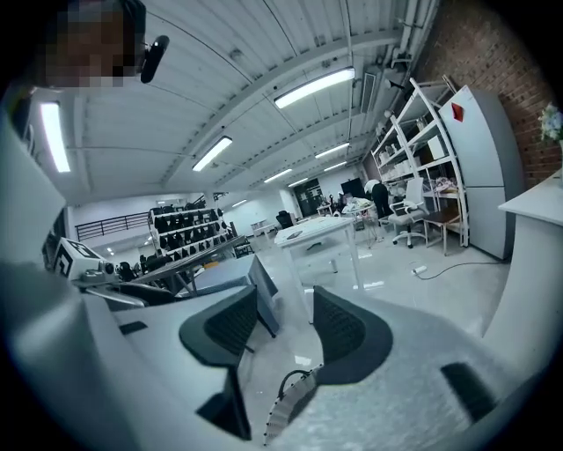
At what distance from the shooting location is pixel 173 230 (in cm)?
261.7

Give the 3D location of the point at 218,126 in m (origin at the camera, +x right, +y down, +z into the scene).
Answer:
(-1.096, -1.595, 1.842)

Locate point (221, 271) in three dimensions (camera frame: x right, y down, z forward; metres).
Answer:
(-0.594, 0.492, 1.157)

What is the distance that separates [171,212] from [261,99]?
3.180 m

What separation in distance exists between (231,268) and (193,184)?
3.958 m

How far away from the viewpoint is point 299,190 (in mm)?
5209

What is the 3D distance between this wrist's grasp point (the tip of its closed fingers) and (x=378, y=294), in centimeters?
143.5

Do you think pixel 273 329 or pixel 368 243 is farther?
pixel 368 243

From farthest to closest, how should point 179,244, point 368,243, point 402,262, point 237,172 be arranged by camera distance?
point 237,172 > point 179,244 > point 368,243 > point 402,262

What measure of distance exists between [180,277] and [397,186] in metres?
3.953

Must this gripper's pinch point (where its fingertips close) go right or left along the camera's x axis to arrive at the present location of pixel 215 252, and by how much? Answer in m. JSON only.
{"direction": "left", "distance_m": 0.213}

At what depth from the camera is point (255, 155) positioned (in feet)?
12.299

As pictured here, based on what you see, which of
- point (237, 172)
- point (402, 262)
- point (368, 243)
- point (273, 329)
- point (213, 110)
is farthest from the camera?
point (237, 172)

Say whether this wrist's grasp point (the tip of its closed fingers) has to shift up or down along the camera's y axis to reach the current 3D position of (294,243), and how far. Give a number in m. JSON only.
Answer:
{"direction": "down", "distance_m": 0.114}

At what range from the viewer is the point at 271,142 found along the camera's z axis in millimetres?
3301

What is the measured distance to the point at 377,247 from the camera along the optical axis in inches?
74.83

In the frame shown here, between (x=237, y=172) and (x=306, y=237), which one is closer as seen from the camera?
(x=306, y=237)

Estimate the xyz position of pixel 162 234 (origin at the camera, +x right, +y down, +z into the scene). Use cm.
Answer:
(-267.3, 31.6, 232.5)

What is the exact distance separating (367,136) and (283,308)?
221.77 inches

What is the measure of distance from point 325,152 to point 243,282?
181.03 inches

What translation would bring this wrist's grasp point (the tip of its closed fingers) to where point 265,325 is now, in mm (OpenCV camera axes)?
(-141, 810, 811)

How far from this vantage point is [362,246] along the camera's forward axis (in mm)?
2179

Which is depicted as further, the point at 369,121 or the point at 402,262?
the point at 369,121

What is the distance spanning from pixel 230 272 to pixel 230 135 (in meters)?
2.737

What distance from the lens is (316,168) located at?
466.3cm

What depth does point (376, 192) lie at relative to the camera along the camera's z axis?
96.43 inches

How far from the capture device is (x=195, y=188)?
152.26 inches
